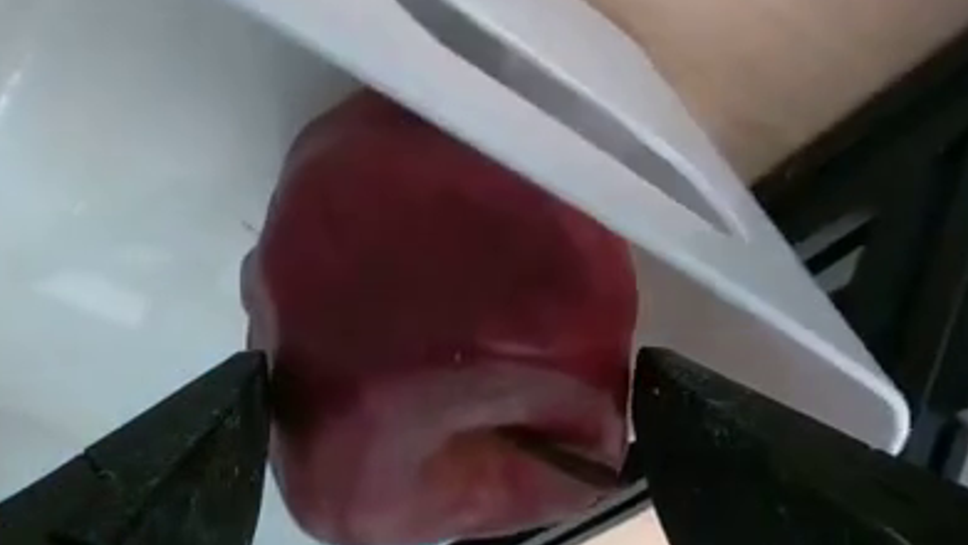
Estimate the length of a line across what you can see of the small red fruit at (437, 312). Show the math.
Physical size: about 5.2 cm
Opposite edges: (250, 334), (634, 290)
Apparent size = sqrt((634 - 250)^2 + (334 - 290)^2) = 387 px
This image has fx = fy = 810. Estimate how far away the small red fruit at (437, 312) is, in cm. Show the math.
Depth = focal length * physical size / apparent size = 810 * 5.2 / 387 = 10.9 cm
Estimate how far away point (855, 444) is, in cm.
7.8
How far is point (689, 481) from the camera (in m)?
0.092
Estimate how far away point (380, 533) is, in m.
0.106
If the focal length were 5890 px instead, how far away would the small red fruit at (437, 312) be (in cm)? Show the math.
Depth = focal length * physical size / apparent size = 5890 * 5.2 / 387 = 79.1 cm
